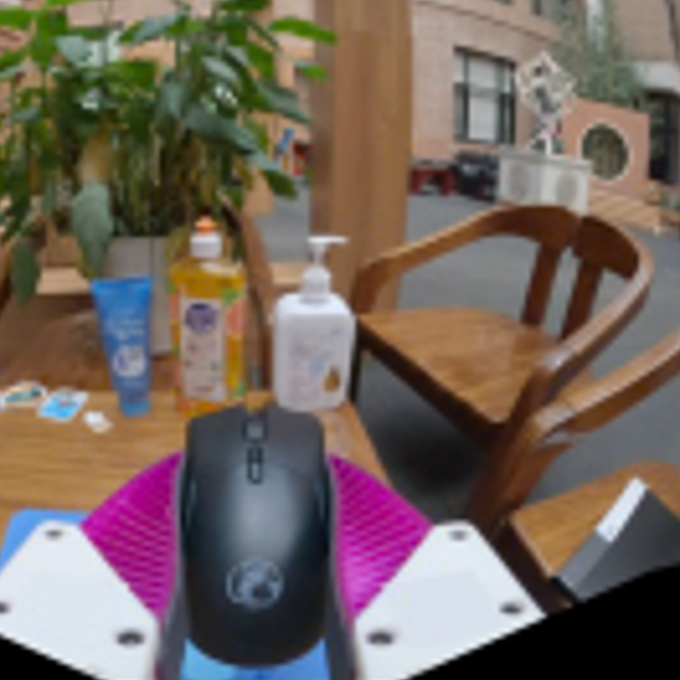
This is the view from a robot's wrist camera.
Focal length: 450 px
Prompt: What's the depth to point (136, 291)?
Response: 0.439 metres

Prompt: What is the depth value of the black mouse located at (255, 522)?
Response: 0.122 metres

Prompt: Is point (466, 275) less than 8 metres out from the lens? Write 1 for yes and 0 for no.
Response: 1

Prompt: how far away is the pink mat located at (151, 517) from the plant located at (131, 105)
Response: 0.956 metres

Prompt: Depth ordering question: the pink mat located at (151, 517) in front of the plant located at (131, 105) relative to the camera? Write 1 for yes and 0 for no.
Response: 1

